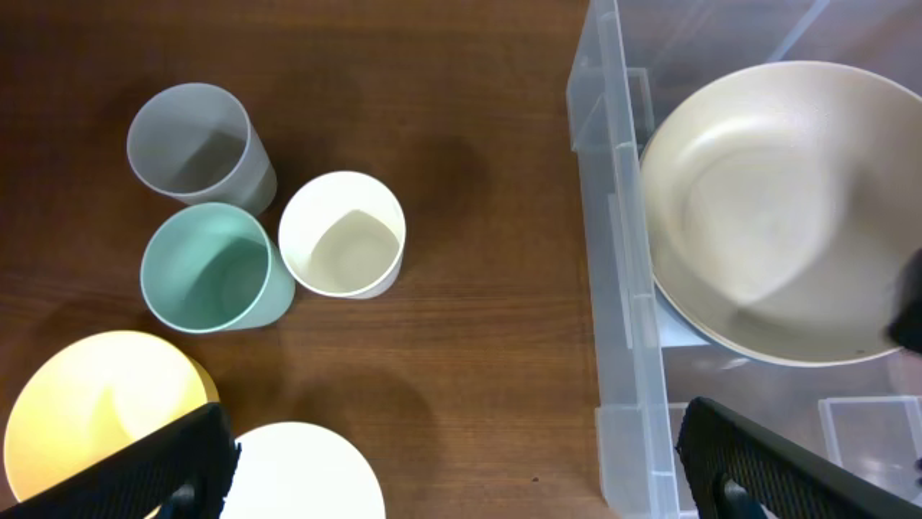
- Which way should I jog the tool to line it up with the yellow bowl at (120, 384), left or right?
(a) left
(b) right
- a
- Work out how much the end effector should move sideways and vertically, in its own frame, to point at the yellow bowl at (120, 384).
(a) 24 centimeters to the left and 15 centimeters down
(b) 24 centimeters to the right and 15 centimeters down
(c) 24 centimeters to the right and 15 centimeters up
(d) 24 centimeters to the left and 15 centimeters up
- a
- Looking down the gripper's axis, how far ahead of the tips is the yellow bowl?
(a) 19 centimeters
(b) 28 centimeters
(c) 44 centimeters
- a
